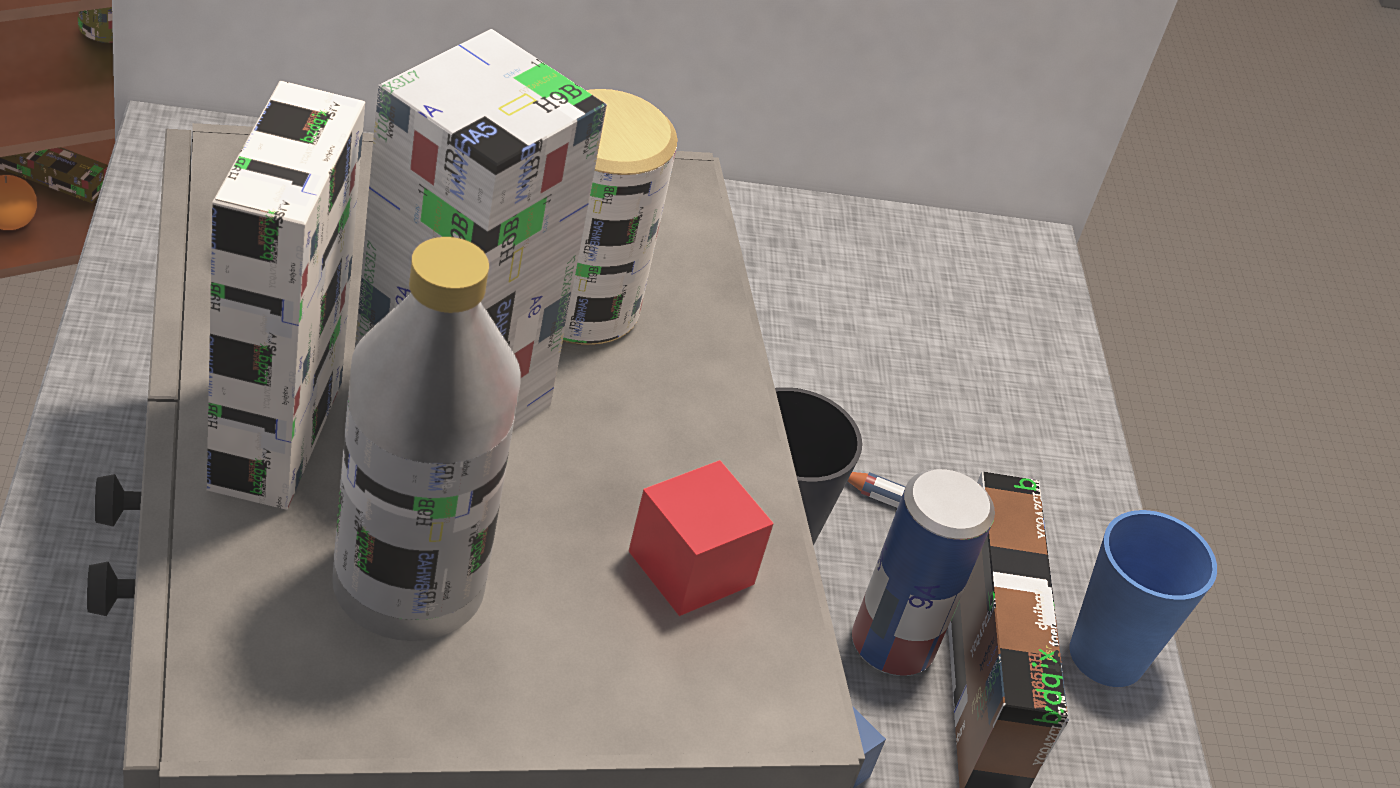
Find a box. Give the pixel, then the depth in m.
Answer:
(1007, 647), 1.110 m

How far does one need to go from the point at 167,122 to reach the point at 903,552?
658 millimetres

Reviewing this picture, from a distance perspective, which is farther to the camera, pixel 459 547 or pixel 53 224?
pixel 53 224

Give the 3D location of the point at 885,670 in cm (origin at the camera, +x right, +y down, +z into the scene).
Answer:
(11.1, 16.6, 118.9)

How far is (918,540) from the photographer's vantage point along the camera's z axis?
1.11 m

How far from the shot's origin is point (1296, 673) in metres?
2.41

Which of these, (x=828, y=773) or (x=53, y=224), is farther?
(x=53, y=224)

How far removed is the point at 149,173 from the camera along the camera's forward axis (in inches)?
54.99

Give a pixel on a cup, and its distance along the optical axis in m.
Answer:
(1131, 611), 1.165 m

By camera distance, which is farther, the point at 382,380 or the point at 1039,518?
the point at 1039,518

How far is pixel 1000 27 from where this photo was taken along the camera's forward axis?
1428 mm

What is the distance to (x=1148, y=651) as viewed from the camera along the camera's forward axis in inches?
46.96

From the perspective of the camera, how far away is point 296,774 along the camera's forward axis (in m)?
0.82

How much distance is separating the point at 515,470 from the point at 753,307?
0.619 ft

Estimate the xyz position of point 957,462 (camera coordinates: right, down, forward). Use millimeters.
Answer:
(174, 46, 1339)

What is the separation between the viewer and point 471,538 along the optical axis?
0.85 m

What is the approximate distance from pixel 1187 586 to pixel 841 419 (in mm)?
233

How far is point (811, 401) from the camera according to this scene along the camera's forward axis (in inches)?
47.31

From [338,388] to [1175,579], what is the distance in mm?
535
